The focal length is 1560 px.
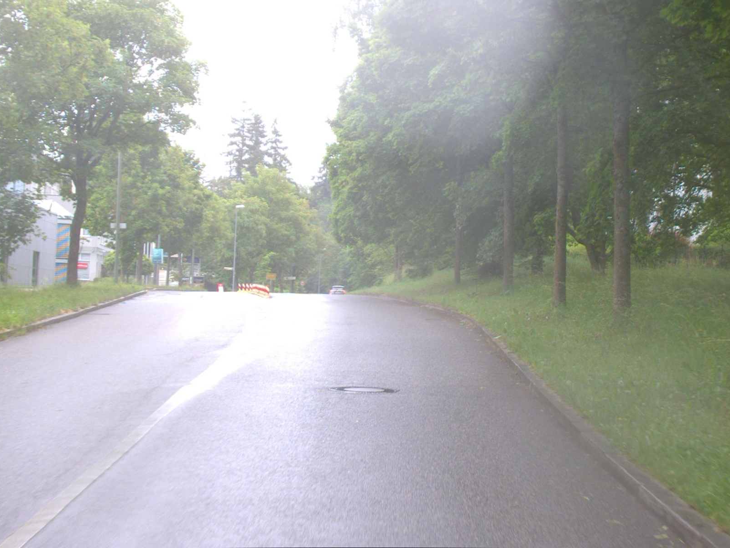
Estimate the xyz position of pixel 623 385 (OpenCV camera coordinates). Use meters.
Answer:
(2.49, 1.07, 15.09)

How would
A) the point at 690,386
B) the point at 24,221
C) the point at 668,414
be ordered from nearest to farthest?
1. the point at 668,414
2. the point at 690,386
3. the point at 24,221

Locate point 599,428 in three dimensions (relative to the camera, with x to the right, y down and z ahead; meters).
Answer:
(1.88, 1.23, 12.55)

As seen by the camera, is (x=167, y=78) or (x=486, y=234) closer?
(x=167, y=78)

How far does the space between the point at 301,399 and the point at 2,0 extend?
27.5m

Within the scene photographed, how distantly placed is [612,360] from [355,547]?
38.2 feet

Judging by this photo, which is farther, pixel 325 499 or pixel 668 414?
pixel 668 414

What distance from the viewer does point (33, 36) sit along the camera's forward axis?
4118 centimetres

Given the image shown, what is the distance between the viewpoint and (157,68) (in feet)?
173

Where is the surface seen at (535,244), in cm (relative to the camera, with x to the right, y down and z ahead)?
(583, -102, 5362)

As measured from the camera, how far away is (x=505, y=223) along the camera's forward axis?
54.4m

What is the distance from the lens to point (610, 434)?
12207 mm

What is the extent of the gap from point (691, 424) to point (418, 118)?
1296 inches

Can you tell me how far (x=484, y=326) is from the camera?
3061 cm

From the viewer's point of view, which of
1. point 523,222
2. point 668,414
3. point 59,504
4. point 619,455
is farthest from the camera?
point 523,222

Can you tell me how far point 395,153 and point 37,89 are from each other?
57.2ft

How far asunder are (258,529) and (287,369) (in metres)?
10.5

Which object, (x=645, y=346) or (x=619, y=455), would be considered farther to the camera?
(x=645, y=346)

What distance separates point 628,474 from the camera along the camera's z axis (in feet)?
34.7

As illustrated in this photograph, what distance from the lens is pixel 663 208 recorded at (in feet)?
90.7

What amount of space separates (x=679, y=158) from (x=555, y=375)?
633 inches

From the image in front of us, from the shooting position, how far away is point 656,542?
8.11 m

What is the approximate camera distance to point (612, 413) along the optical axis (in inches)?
507
